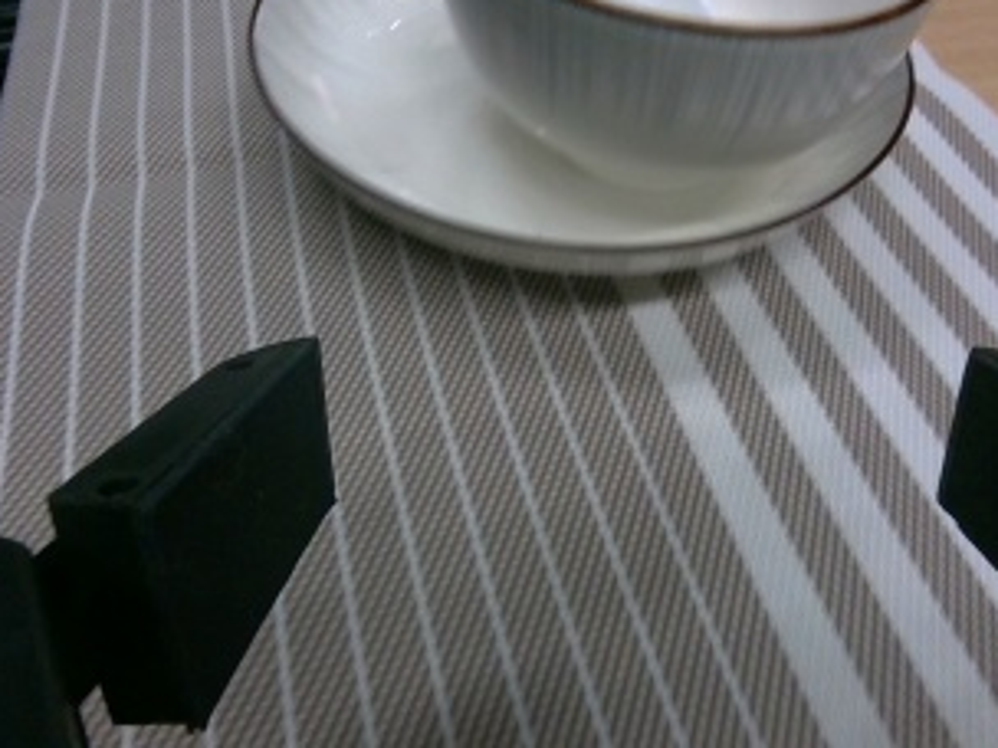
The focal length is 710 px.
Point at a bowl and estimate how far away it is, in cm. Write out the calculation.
Pixel: (674, 100)
Opposite edges: (480, 73), (888, 73)
Size in pixels = 888 − 480 = 408 px
Physical size ≈ 8.7 cm
Depth = focal length × physical size / size in pixels = 710 × 8.7 / 408 = 15.1 cm
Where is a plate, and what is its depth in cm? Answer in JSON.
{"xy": [369, 83], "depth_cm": 21.1}
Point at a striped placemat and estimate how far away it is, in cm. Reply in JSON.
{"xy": [641, 559], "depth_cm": 14.4}
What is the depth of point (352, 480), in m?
0.150
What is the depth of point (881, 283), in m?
0.193
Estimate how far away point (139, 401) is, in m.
0.157
